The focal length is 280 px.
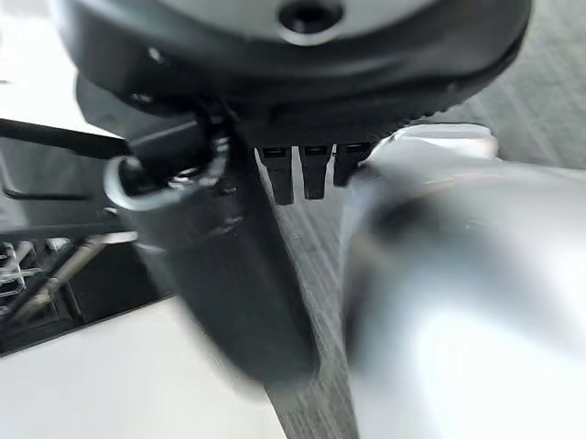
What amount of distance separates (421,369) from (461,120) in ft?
1.787

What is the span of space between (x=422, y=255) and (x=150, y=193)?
0.331 feet

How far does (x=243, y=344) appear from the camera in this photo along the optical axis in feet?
0.302

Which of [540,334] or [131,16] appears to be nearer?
[131,16]

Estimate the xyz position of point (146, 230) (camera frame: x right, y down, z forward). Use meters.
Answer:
(-0.034, 0.001, 0.064)

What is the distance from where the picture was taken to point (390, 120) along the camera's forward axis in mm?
65

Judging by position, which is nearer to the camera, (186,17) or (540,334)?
(186,17)

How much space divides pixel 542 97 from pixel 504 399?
578 mm

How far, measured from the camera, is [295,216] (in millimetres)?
703

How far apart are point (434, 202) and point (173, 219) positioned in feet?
0.372

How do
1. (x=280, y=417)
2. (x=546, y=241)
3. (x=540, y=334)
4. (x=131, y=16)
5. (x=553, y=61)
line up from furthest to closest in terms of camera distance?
1. (x=280, y=417)
2. (x=553, y=61)
3. (x=546, y=241)
4. (x=540, y=334)
5. (x=131, y=16)

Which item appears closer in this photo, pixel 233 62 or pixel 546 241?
pixel 233 62

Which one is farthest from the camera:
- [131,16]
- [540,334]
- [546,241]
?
[546,241]

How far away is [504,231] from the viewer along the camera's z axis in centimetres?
10.4

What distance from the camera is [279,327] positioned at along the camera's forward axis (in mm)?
91

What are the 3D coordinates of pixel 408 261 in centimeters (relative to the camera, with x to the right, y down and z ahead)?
(4.8, 1.4, 11.4)

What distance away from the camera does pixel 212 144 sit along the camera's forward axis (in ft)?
0.209

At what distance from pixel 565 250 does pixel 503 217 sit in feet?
0.072

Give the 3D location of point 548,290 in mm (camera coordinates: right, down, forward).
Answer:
(58, 14, 62)

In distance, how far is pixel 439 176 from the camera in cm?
13.9

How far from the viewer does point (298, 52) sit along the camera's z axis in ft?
0.145

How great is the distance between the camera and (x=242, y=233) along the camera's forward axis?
70mm

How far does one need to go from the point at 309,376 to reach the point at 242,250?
69mm
